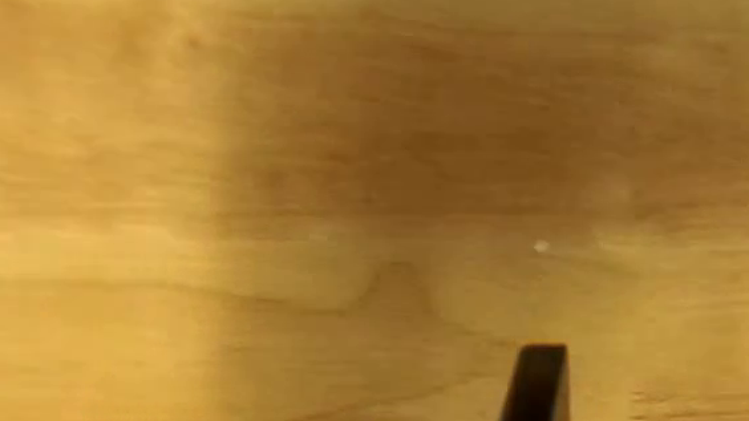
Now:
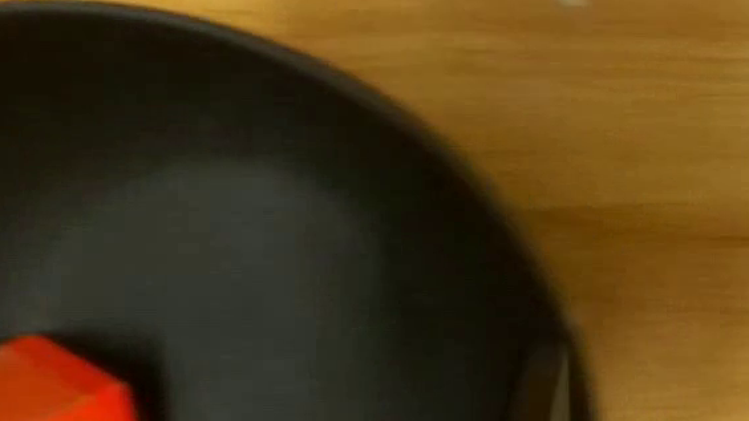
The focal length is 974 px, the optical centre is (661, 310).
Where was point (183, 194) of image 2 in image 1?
out of view
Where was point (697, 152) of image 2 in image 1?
out of view
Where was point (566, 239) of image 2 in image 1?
out of view
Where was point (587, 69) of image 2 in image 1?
out of view
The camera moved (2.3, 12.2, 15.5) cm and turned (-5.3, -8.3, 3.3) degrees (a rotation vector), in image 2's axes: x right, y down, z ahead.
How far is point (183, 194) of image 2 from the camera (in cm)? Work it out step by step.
Match in image 1: out of view, so can't triangulate
Depth by eye: about 22.0 cm
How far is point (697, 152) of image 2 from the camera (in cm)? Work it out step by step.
Match in image 1: out of view, so can't triangulate
Depth by eye: about 23.0 cm
